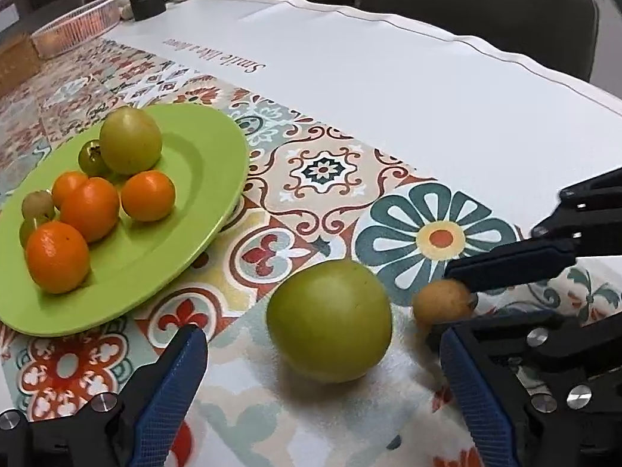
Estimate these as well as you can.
Q1. Could you check which is nearer to the camera, the white basket at (93,19) or the large green apple at (328,316)?
A1. The large green apple, I think.

Q2. To pick up the large green apple at (328,316), how wide is it across?
A2. About 4.5 cm.

